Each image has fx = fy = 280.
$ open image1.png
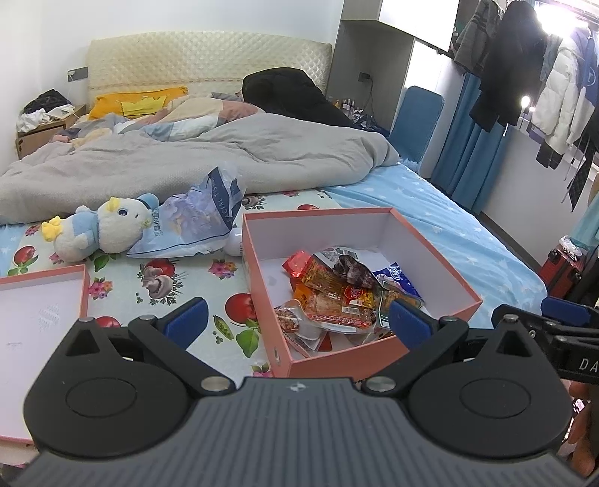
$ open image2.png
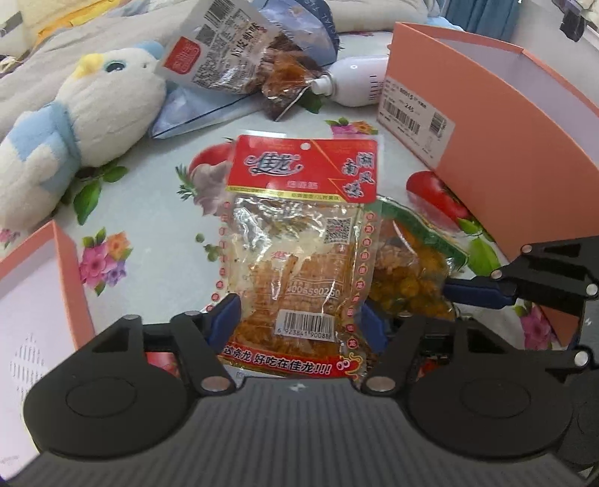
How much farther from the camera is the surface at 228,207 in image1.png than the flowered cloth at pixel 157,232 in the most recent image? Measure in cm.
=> 30 centimetres
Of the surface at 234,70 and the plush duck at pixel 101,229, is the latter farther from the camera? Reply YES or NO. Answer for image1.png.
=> NO
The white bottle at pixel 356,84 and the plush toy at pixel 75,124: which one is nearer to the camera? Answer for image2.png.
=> the plush toy
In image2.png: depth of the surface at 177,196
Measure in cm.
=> 21 centimetres
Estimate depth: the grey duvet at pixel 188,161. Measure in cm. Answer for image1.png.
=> 75 centimetres
